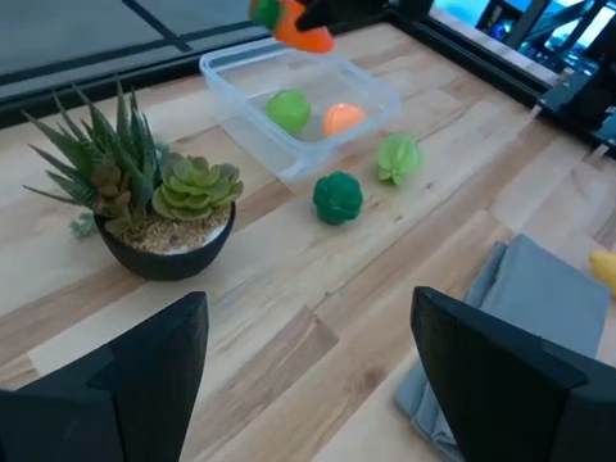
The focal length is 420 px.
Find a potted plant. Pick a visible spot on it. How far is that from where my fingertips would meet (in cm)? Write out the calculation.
Where the fingertips would meet: pixel (308, 308), depth ≈ 11.0 cm
Potted plant: pixel (158, 196), depth ≈ 28.7 cm
Ahead = object depth − fingertip depth = 28.7 − 11.0 = 17.7 cm
Right of the fingertips ≈ -8.7 cm
Down from the fingertips ≈ -4.5 cm
Total distance = √(ahead² + right² + down²) = √(17.7² + (-8.7)² + (-4.5)²) = 20.2 cm
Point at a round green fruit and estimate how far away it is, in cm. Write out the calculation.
Location: (286, 108)
Edges: (276, 95), (305, 124)
Size in pixels = √((305 − 276)² + (124 − 95)²) = 41 px
Physical size ≈ 4.5 cm
Distance from the camera = focal length × physical size / size in pixels = 420 × 4.5 / 41 = 46.1 cm
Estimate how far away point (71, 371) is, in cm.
6.5
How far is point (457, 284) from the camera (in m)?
0.39
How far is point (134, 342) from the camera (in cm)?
7.6
